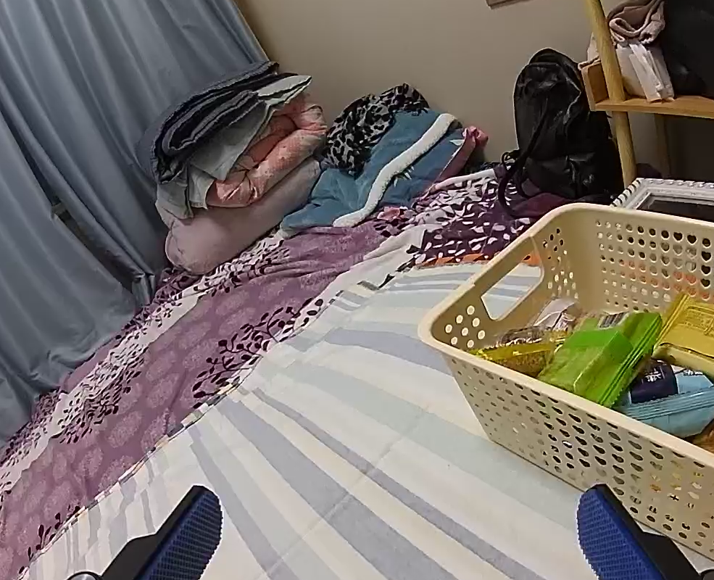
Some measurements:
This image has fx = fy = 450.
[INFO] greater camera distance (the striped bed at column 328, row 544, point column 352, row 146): Point column 352, row 146
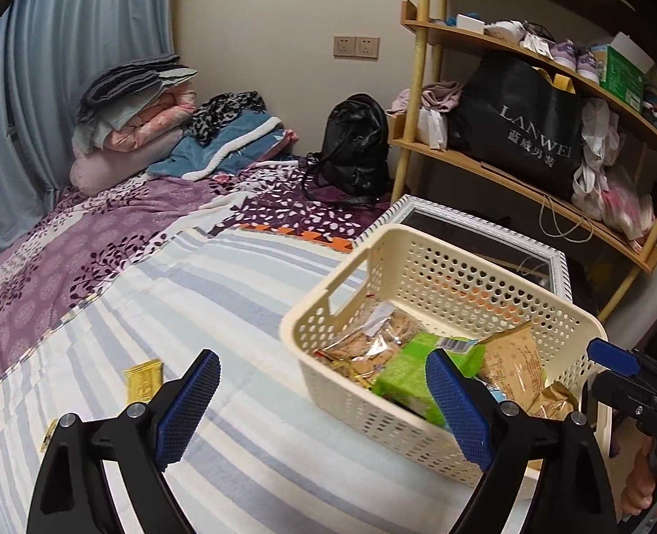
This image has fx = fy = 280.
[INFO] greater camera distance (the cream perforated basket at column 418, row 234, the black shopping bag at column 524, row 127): The black shopping bag
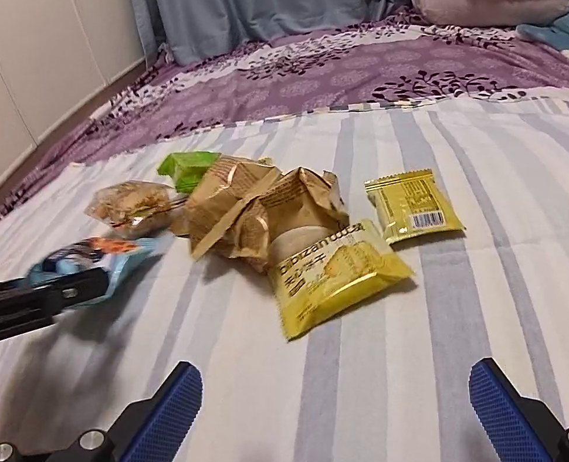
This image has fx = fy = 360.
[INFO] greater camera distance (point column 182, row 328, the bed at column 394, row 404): Point column 182, row 328
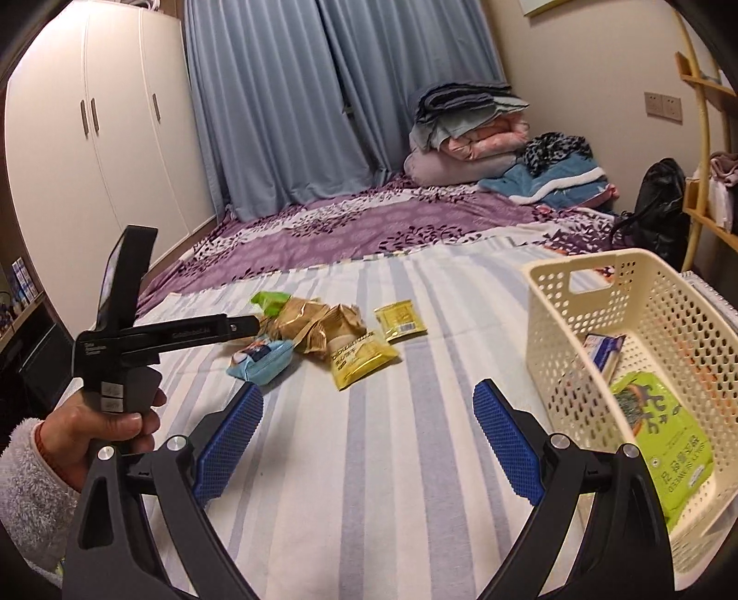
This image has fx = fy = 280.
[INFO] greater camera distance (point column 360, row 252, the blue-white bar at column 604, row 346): Point column 360, row 252
